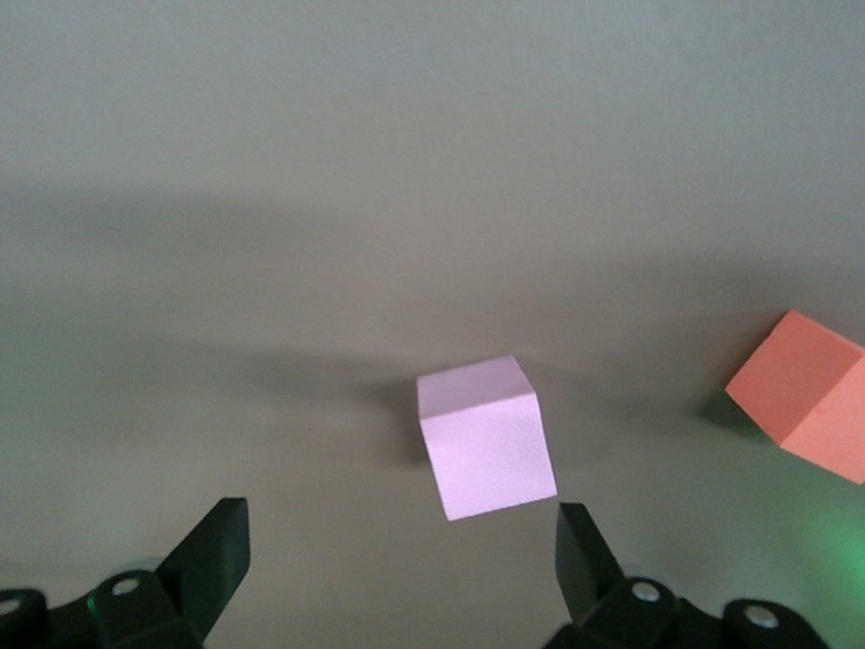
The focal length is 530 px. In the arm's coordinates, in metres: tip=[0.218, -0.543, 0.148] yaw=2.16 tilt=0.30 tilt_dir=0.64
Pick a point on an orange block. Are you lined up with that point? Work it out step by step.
Orange block: at (808, 396)
Where the gripper would land: (414, 338)
Gap right in the image: about 0.207 m
Gap up in the image: about -0.019 m
Image right, in the arm's axes = (cos(yaw), sin(yaw)) = (cos(2.16), sin(2.16)) = (-0.556, 0.831)
Image up, in the arm's axes = (-sin(yaw), cos(yaw)) = (-0.831, -0.556)
Move = gap right * image right + gap up * image up = 0.207 * (-0.556, 0.831) + (-0.019) * (-0.831, -0.556) = (-0.099, 0.183) m
New position = tip + move = (0.218, -0.543) + (-0.099, 0.183) = (0.119, -0.360) m
Distance to move = sqrt((-0.099)^2 + 0.183^2) = 0.208 m
Lined up (within 0.02 m)? 0.208 >= 0.02, so no
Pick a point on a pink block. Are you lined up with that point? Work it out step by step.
Pink block: at (487, 436)
Where the gripper would land: (414, 338)
Gap right in the image: about 0.037 m
Gap up in the image: about -0.026 m
Image right, in the arm's axes = (cos(yaw), sin(yaw)) = (cos(2.16), sin(2.16)) = (-0.556, 0.831)
Image up, in the arm's axes = (-sin(yaw), cos(yaw)) = (-0.831, -0.556)
Move = gap right * image right + gap up * image up = 0.037 * (-0.556, 0.831) + (-0.026) * (-0.831, -0.556) = (0.001, 0.045) m
New position = tip + move = (0.218, -0.543) + (0.001, 0.045) = (0.219, -0.498) m
Distance to move = sqrt(0.001^2 + 0.045^2) = 0.045 m
Lined up (within 0.02 m)? 0.045 >= 0.02, so no
